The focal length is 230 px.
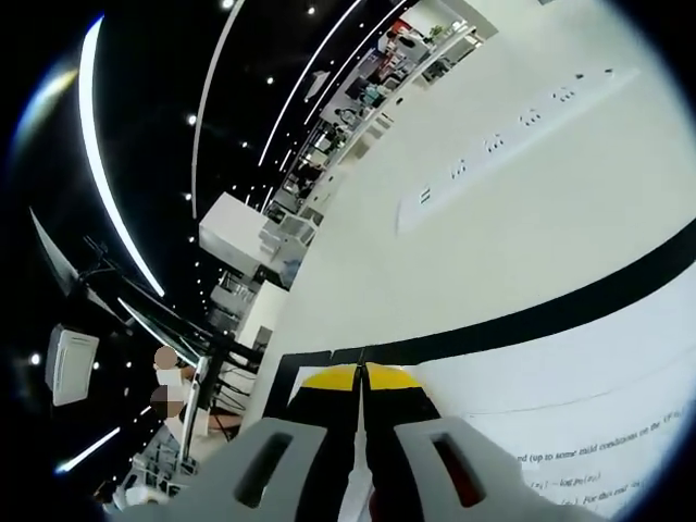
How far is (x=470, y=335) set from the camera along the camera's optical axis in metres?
0.087

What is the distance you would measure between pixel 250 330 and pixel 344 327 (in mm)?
1727

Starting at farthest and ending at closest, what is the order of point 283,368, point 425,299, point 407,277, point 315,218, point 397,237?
point 315,218 → point 283,368 → point 397,237 → point 407,277 → point 425,299

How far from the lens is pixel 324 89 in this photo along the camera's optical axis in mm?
4365

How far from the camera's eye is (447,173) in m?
0.178

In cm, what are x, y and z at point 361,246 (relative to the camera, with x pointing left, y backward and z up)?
(-0.5, -26.9, 2.3)

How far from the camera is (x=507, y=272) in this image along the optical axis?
86 millimetres

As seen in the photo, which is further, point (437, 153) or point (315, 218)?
point (315, 218)

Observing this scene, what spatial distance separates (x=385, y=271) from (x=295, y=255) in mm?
3719

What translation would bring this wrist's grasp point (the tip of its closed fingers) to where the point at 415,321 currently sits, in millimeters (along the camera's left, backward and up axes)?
(-29, 1, 30)

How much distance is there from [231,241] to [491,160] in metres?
4.528

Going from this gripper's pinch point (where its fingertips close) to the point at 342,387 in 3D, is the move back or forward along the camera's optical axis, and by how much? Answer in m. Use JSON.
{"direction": "back", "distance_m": 0.040}

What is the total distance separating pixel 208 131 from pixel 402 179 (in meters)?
3.762

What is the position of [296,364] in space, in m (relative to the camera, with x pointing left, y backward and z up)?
(0.072, -0.249, -0.118)

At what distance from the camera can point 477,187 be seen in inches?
5.22

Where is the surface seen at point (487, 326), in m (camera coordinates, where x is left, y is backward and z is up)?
(-0.054, -0.081, -0.025)

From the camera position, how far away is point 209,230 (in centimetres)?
374.8

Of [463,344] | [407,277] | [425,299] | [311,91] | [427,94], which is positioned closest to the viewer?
[463,344]

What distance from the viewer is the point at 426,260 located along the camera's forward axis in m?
0.145

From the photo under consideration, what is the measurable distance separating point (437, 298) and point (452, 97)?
0.344 m

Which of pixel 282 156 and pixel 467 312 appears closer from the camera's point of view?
pixel 467 312

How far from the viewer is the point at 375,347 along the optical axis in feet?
0.466

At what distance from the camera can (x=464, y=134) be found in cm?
18.3

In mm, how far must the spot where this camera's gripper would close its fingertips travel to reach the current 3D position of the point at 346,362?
39

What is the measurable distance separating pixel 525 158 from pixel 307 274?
425mm

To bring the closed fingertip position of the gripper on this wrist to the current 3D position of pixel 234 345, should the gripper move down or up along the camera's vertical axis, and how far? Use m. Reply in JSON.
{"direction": "down", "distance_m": 0.160}

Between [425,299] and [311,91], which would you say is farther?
[311,91]
